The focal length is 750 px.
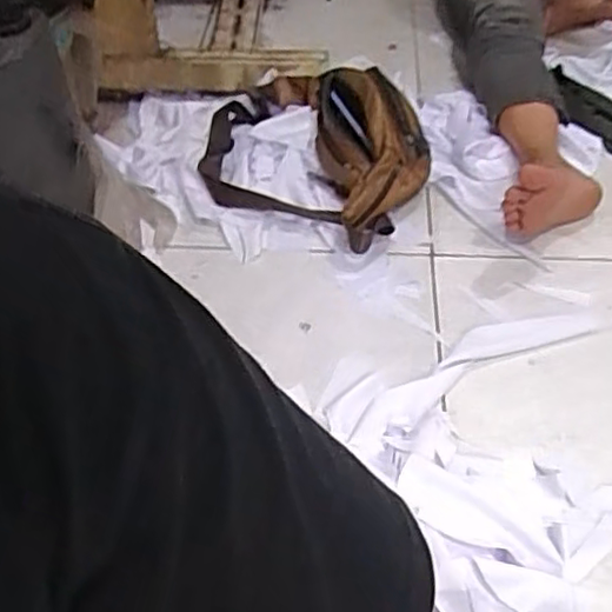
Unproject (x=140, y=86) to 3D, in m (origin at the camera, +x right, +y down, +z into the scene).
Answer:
(-0.268, -0.353, 1.269)

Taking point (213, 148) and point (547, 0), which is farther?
point (547, 0)

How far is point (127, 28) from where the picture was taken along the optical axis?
3.960 ft

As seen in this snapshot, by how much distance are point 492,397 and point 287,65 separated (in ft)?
2.18

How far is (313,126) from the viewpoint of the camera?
3.658 ft

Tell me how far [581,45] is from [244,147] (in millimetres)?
655

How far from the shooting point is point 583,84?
122.6 centimetres

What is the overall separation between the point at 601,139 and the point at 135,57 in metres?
0.72

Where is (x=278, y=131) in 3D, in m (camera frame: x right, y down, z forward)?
(-0.040, -0.250, 1.118)

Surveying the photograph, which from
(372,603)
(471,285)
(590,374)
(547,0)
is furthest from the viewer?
(547,0)

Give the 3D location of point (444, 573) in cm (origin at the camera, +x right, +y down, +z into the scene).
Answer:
(11.9, 23.1, 62.9)

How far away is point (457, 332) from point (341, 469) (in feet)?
1.85

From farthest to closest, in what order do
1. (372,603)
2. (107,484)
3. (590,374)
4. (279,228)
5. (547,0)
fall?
(547,0) > (279,228) > (590,374) > (372,603) > (107,484)

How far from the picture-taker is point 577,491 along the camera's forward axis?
0.72 meters

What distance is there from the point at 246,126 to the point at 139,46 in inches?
9.26

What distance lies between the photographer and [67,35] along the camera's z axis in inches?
42.41

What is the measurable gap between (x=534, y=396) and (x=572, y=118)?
57.1 cm

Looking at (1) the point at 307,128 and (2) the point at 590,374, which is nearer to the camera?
(2) the point at 590,374

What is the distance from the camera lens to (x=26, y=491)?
0.20 m

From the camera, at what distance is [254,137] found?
1.12 m

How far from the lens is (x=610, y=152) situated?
1142mm

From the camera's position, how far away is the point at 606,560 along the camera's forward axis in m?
0.66
